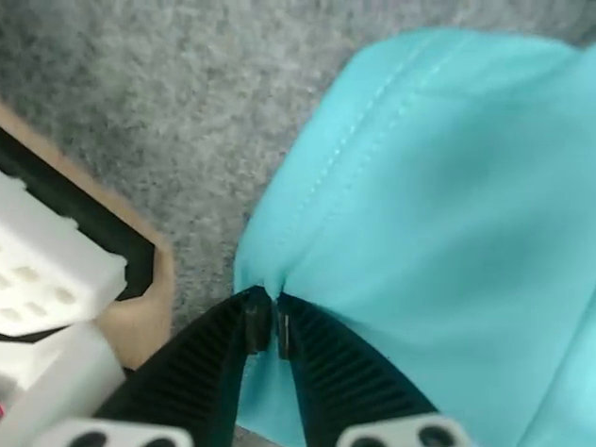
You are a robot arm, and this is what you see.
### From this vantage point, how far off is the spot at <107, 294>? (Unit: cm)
Depth: 11.4 cm.

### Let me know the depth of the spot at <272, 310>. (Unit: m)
Looks like 0.125 m.

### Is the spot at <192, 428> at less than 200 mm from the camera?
yes

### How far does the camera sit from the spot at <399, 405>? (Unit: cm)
The camera is 8.4 cm from the spot at <399, 405>.

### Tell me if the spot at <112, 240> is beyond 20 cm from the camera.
no

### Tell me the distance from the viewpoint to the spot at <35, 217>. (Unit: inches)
It's roughly 4.2 in from the lens.

